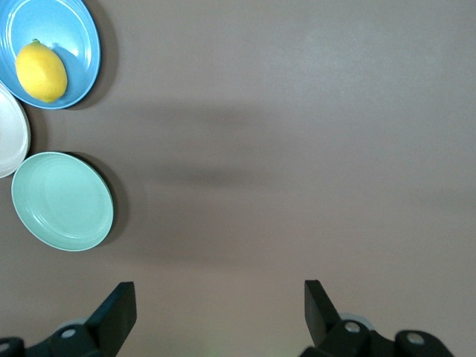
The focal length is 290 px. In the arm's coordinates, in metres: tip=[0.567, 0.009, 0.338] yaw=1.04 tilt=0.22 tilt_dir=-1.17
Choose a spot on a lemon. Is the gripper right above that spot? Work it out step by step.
Lemon: pixel (42, 71)
Going straight down, the gripper lands at: (258, 156)
Gap right in the picture ≈ -0.319 m
Gap up in the picture ≈ 0.137 m
Picture right, in the arm's axes = (cos(yaw), sin(yaw)) = (cos(1.04), sin(1.04)) = (0.506, 0.862)
Picture up, in the arm's axes = (-sin(yaw), cos(yaw)) = (-0.862, 0.506)
Move = gap right × picture right + gap up × picture up = -0.319 × (0.506, 0.862) + 0.137 × (-0.862, 0.506) = (-0.280, -0.206) m
Target = tip + move = (0.567, 0.009) + (-0.280, -0.206) = (0.287, -0.197) m
Distance to move = √((-0.280)² + (-0.206)²) = 0.348 m
Lined up (within 0.02 m)? 0.348 ≥ 0.02, so no
